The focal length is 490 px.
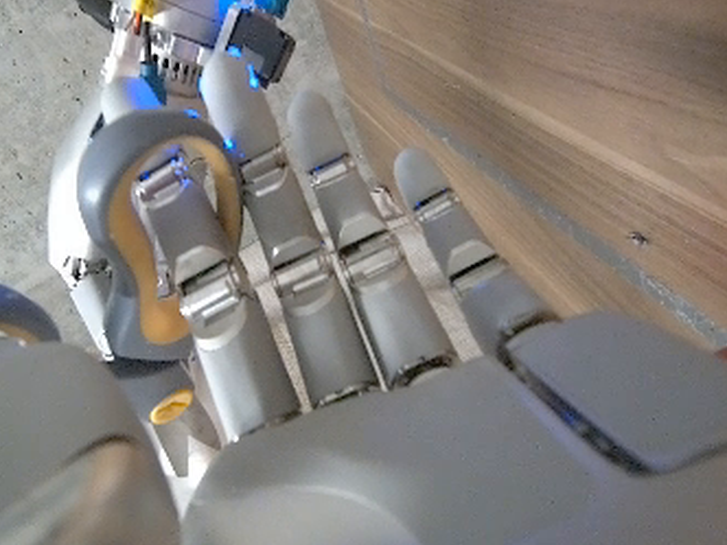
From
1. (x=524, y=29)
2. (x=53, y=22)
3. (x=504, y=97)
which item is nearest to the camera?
(x=524, y=29)

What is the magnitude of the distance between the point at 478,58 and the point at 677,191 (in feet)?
0.602

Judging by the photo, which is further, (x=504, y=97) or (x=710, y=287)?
(x=504, y=97)

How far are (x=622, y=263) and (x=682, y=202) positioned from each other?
3.14 inches

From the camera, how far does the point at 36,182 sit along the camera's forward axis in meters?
0.738

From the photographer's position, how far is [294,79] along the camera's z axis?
0.840 m

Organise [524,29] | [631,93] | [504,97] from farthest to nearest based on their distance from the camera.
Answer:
[504,97]
[524,29]
[631,93]

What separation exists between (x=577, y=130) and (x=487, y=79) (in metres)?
0.098

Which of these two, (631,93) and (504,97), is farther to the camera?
(504,97)

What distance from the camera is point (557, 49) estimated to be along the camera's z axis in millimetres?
322

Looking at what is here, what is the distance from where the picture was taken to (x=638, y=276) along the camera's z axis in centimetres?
35.9

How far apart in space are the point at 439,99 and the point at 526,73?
0.168 metres

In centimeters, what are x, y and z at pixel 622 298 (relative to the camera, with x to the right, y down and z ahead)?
(18.0, 1.7, 38.7)

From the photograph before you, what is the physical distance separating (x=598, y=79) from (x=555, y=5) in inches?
1.86

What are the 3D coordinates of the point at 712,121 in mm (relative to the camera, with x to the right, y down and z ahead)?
(154, -63, 251)

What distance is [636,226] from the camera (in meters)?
0.335

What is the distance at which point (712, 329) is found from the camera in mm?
319

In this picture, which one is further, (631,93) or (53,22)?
(53,22)

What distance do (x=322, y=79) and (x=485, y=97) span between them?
497mm

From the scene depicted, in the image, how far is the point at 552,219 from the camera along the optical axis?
16.70 inches

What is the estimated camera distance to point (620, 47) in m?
0.277

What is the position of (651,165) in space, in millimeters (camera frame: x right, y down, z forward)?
(152, -54, 297)

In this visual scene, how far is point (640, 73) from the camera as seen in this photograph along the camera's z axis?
0.274 meters
